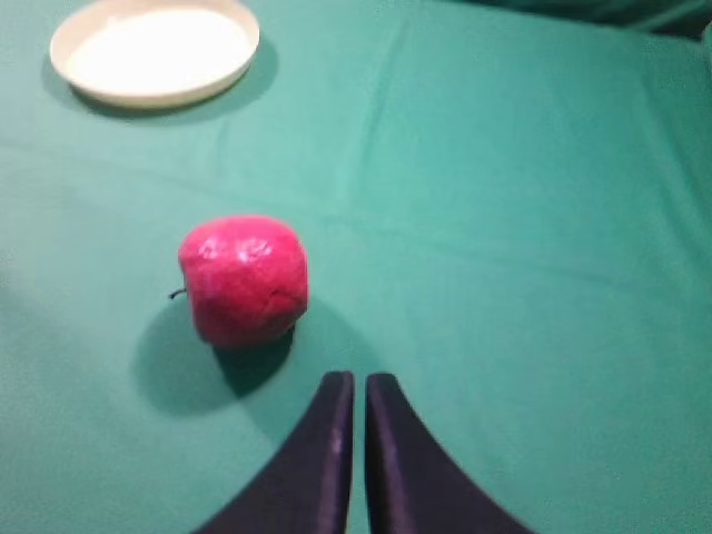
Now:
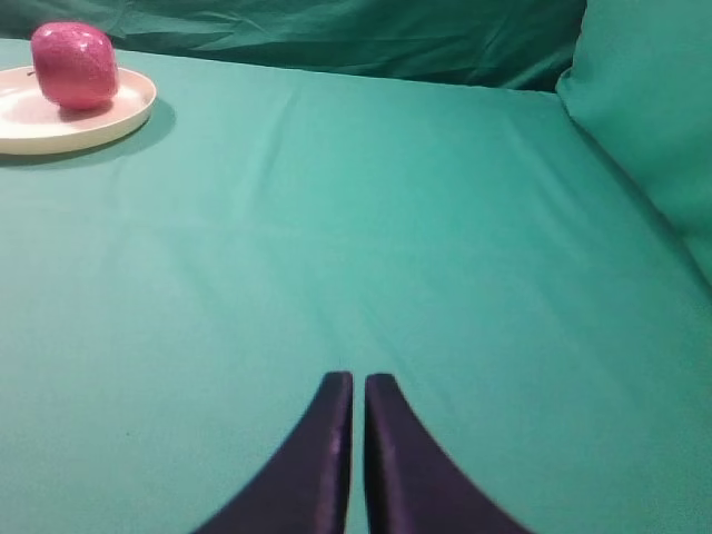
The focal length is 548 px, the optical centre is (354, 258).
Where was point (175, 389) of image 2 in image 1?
hidden
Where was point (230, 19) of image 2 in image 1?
out of view
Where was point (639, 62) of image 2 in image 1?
out of view
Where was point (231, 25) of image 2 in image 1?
out of view
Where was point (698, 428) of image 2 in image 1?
out of view
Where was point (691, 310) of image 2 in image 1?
out of view
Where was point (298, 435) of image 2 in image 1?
on the gripper
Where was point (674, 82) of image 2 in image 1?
out of view
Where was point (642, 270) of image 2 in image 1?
out of view
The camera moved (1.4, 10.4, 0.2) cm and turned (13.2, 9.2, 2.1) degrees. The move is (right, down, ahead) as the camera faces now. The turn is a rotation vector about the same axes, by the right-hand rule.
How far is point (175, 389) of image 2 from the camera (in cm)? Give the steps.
Same point in image 1: hidden, so can't triangulate
Depth by eye ≈ 27.6 cm
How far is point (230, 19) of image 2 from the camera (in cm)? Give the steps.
Same point in image 1: out of view, so can't triangulate
Depth by eye ≈ 68.0 cm
